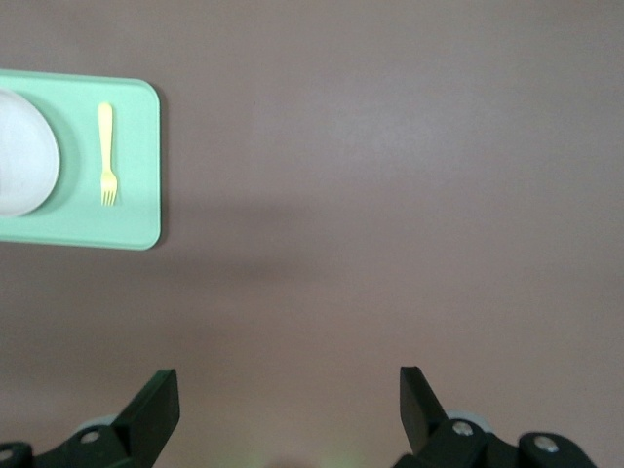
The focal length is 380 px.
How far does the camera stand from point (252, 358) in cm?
66.5

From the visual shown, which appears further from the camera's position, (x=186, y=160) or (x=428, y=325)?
(x=428, y=325)

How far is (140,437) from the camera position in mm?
117

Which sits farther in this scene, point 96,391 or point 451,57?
point 96,391

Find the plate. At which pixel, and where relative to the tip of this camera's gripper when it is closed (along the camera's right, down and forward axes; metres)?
(25, 151), offset (-0.451, -0.194, 0.434)

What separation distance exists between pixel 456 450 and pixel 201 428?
2.353 ft

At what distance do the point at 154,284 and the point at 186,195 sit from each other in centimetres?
16.5

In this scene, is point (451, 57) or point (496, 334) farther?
point (496, 334)

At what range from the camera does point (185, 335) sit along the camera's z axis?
65.9 centimetres

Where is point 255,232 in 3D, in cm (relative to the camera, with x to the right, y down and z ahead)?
(-9.6, -0.5, 62.2)

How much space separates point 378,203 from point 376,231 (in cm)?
4.6

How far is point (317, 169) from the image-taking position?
0.600m

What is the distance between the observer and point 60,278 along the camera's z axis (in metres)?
0.644

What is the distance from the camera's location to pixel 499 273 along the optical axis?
0.627 meters

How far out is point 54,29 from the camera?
1.857 feet

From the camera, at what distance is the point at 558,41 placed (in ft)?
1.823

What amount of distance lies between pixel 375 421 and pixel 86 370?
0.534 m

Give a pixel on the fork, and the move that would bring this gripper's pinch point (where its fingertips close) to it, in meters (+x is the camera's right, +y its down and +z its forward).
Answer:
(105, 157), offset (-0.322, -0.184, 0.433)

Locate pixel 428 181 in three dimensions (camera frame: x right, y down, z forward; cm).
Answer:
(18.2, -8.6, 60.0)
